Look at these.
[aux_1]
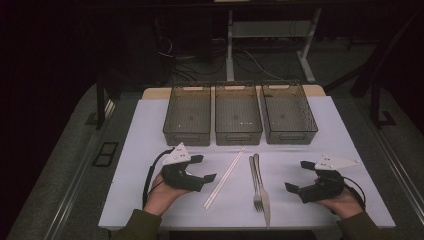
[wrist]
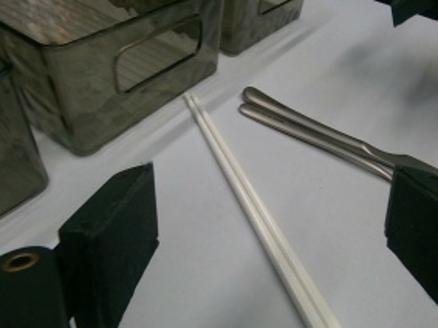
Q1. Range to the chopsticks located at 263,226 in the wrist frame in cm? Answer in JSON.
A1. {"answer_cm": 19.8}

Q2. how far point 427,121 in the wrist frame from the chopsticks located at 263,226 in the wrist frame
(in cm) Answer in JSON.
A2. {"answer_cm": 19.7}

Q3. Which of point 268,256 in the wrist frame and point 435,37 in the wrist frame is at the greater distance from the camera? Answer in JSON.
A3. {"answer": "point 435,37 in the wrist frame"}

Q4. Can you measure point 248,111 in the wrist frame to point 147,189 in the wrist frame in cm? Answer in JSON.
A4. {"answer_cm": 18.3}

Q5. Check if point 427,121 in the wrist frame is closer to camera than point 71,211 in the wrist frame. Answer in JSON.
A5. {"answer": false}

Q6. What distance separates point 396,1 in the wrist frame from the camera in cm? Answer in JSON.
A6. {"answer_cm": 29.0}

